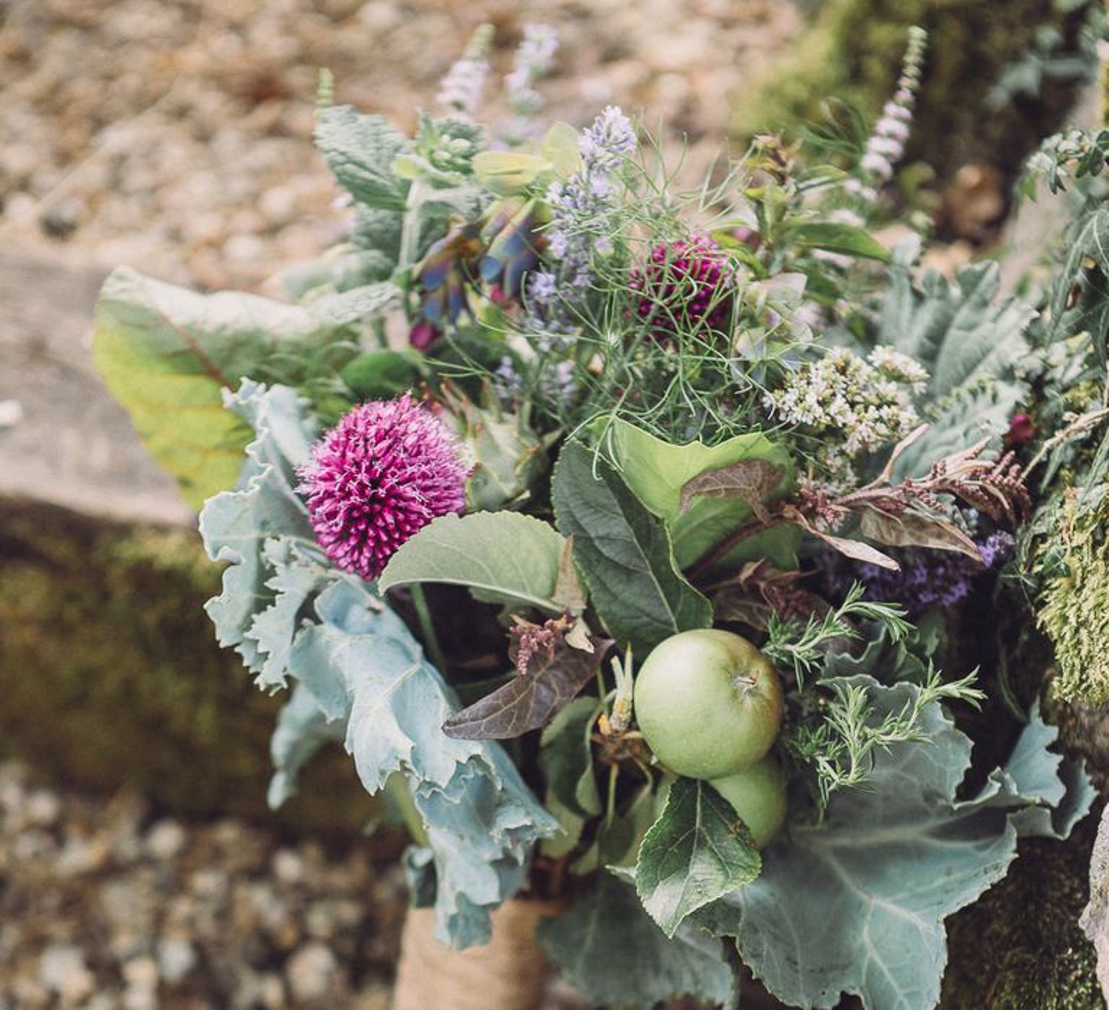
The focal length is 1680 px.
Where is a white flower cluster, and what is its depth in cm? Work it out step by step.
Location: (891, 124)
Edge pixels: (865, 201), (923, 29)
Size in the image = √((923 − 865)² + (201 − 29)²) = 182 px
Real size ≈ 6.7 cm
Depth = focal length × real size ÷ size in the image = 1680 × 6.7 ÷ 182 = 61.8 cm
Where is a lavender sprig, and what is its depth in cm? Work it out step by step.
Location: (584, 211)
Edge pixels: (549, 309), (618, 108)
Size in the image = √((618 − 549)² + (309 − 108)²) = 213 px
Real size ≈ 6.6 cm
Depth = focal length × real size ÷ size in the image = 1680 × 6.6 ÷ 213 = 52.1 cm
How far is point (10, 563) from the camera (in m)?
0.810
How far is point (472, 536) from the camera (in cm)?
51.6
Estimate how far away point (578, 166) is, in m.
0.534
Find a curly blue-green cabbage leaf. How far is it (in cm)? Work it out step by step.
Location: (361, 675)
Edge pixels: (231, 398), (500, 901)
Size in the image = √((500 − 231)² + (901 − 398)²) = 570 px
Real size ≈ 18.3 cm
Depth = focal length × real size ÷ size in the image = 1680 × 18.3 ÷ 570 = 53.9 cm
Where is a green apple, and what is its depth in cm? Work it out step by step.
Location: (708, 703)
Edge pixels: (662, 642), (753, 763)
Size in the image = √((753 − 662)² + (763 − 642)²) = 151 px
Real size ≈ 4.5 cm
Depth = focal length × real size ÷ size in the image = 1680 × 4.5 ÷ 151 = 50.1 cm
